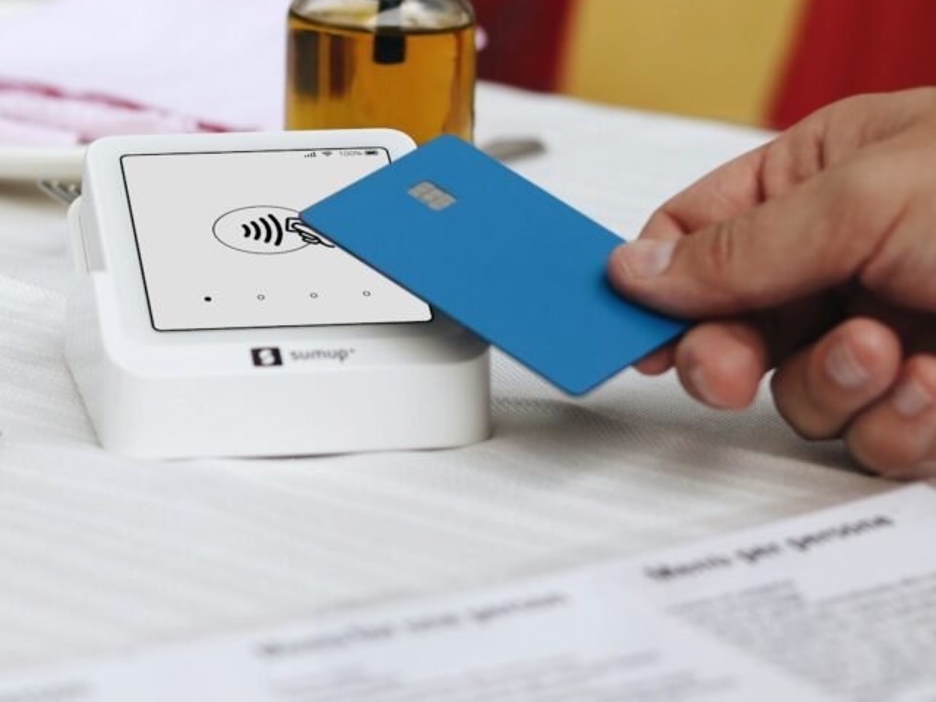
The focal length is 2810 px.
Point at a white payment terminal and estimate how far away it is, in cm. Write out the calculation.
Position in the image: (252, 307)
Edge pixels: (69, 213), (487, 430)
Span in the image = √((487 - 69)² + (430 - 213)²) = 471 px
True span ≈ 11.1 cm
Distance from the camera = focal length · true span / span in the image = 2810 · 11.1 / 471 = 66.2 cm
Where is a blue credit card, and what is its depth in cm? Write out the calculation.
Position in the image: (497, 260)
Edge pixels: (359, 182), (652, 349)
Span in the image = √((652 - 359)² + (349 - 182)²) = 337 px
True span ≈ 7.9 cm
Distance from the camera = focal length · true span / span in the image = 2810 · 7.9 / 337 = 65.9 cm
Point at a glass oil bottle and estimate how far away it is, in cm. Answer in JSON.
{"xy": [384, 3], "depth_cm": 77.3}
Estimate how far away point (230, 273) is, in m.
0.68
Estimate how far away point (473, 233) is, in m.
0.66
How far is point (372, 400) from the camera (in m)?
0.65
